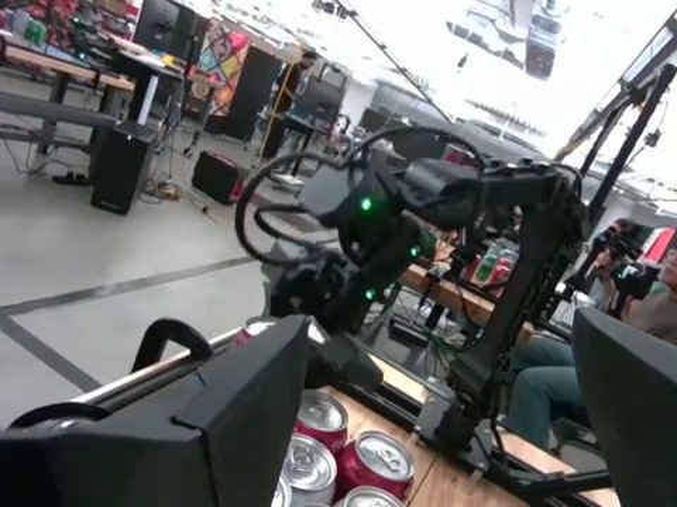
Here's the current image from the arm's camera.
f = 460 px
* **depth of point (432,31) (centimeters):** 492.2
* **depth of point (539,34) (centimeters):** 423.4
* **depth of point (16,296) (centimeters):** 216.3
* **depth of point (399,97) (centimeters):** 526.4
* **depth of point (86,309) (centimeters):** 227.9
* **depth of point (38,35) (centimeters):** 321.9
